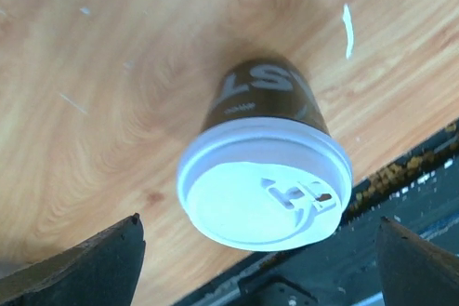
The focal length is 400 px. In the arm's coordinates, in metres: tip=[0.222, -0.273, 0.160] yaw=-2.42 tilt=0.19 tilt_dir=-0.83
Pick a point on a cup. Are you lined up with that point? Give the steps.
Cup: pixel (263, 167)
Where the gripper would land: (260, 157)
Offset right in the picture ≈ 0.002 m
Offset up in the picture ≈ -0.006 m
Picture right, in the arm's axes = (cos(yaw), sin(yaw)) = (cos(-2.42), sin(-2.42)) = (-0.751, -0.661)
Picture up, in the arm's axes = (-sin(yaw), cos(yaw)) = (0.661, -0.751)
Move = offset right * picture right + offset up * picture up = 0.002 * (-0.751, -0.661) + (-0.006) * (0.661, -0.751) = (-0.005, 0.003) m
Target = tip + move = (0.222, -0.273) + (-0.005, 0.003) = (0.217, -0.270) m
Distance to move = sqrt((-0.005)^2 + 0.003^2) = 0.006 m
Lined up (within 0.02 m)? 0.006 < 0.02, so yes
